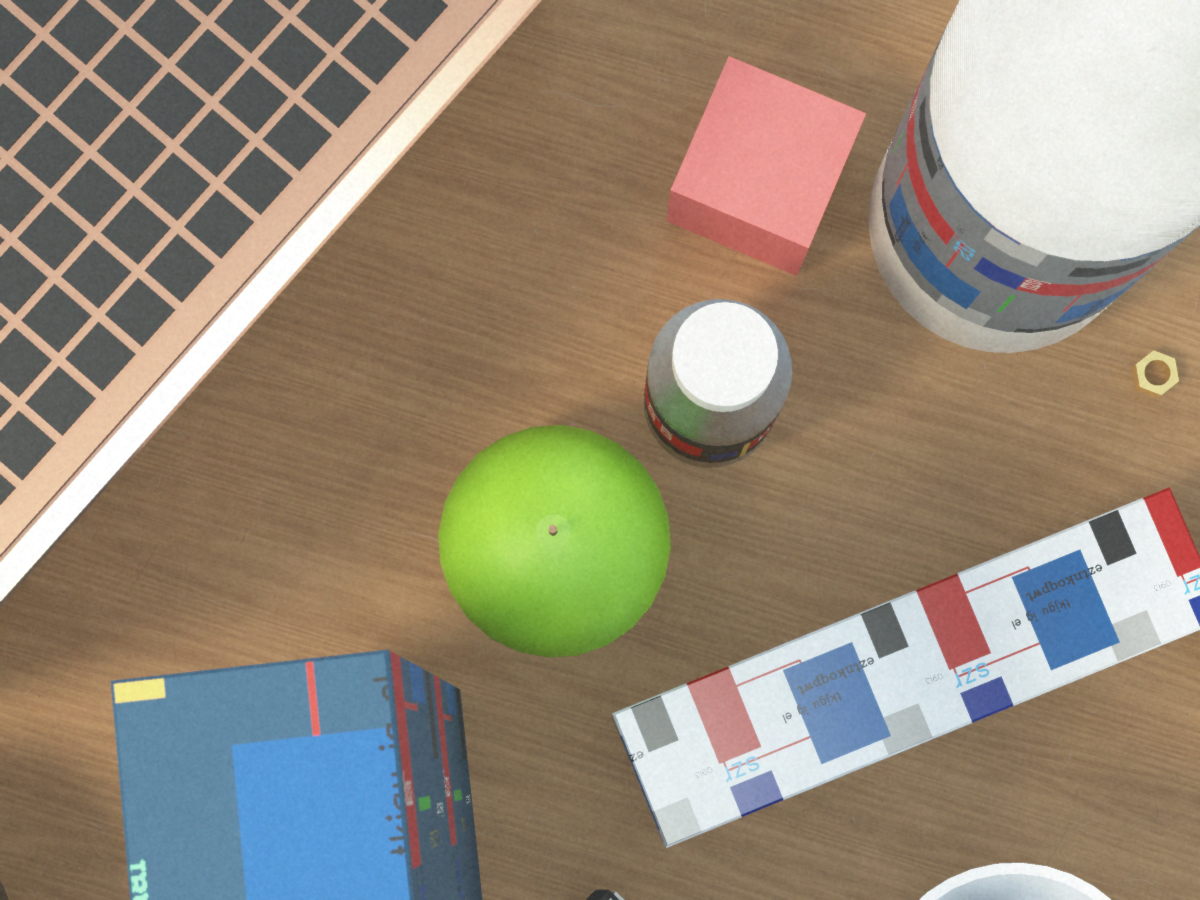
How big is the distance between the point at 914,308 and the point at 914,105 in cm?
11.2

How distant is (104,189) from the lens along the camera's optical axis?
83.3 centimetres

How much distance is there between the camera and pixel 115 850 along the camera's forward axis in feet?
2.692

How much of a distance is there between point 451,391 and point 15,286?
144 millimetres

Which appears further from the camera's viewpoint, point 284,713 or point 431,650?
point 431,650

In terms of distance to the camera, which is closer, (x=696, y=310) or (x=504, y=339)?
(x=696, y=310)

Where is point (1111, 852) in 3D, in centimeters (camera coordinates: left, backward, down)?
(-16.3, -82.2, 12.8)

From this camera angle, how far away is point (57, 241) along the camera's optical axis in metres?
0.831

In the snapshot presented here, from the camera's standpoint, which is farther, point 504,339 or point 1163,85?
point 504,339

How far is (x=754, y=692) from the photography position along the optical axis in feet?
2.590

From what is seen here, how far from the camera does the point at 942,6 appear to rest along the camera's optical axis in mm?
855

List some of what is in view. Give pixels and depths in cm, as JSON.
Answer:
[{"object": "box", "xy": [914, 668], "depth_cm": 79.0}, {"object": "cube", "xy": [763, 165], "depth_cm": 80.1}]

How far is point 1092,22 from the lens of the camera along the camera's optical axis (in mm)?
579

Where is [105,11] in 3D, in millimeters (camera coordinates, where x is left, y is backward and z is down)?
(161, -841, -143)

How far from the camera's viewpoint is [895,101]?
85.1 centimetres

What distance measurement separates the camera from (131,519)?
833 millimetres

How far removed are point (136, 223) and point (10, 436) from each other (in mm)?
79

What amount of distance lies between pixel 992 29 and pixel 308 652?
332mm
